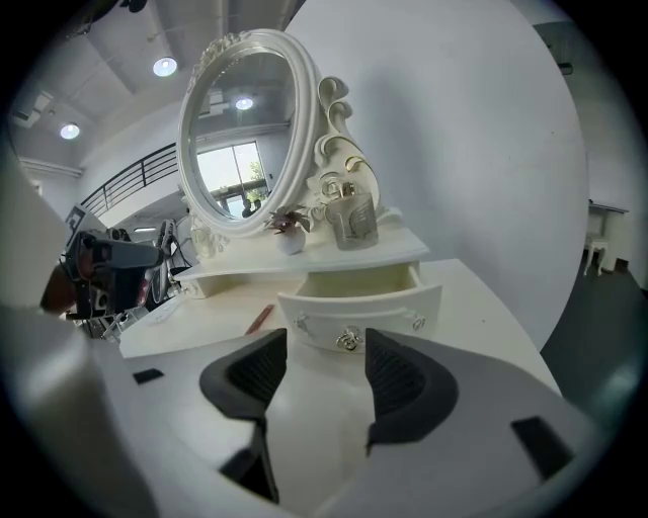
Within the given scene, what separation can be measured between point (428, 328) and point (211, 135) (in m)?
4.565

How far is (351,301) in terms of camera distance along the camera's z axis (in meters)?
0.133

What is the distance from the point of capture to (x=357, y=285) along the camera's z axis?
204mm

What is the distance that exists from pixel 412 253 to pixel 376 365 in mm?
131

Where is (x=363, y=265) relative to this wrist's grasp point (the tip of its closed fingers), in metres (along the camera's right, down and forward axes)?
(0.053, -0.043, 0.067)

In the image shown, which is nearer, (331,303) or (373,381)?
(373,381)

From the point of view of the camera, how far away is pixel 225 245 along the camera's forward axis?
441mm

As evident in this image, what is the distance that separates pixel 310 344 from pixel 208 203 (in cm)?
52.4

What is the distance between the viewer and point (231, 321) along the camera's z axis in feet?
0.873

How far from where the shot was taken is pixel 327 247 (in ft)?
0.866

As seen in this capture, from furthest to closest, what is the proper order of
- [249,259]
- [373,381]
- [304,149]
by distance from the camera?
[249,259], [304,149], [373,381]

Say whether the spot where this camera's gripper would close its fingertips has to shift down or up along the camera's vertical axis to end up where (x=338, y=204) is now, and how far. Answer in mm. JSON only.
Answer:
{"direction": "up", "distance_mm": 123}

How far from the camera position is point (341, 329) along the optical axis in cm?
14.6

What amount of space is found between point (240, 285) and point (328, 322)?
15.28 inches

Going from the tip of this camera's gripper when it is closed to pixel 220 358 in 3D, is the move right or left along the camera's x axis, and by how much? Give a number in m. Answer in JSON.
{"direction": "left", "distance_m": 0.036}

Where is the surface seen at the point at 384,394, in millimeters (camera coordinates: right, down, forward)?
(33, 75, 64)

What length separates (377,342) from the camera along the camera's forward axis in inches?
2.89

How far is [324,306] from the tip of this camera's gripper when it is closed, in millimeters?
39

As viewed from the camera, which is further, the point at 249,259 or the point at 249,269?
the point at 249,259

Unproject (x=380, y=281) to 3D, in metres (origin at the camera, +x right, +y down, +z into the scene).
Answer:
(0.074, 0.033, 0.195)

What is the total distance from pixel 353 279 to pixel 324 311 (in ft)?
0.236

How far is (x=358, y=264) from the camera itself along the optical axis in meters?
0.176

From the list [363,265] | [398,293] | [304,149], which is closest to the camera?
[398,293]

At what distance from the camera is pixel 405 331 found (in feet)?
0.423

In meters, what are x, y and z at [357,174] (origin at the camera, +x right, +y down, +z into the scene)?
(0.061, -0.151, 0.256)

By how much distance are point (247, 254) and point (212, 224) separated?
0.553 ft

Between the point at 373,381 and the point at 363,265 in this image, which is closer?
the point at 373,381
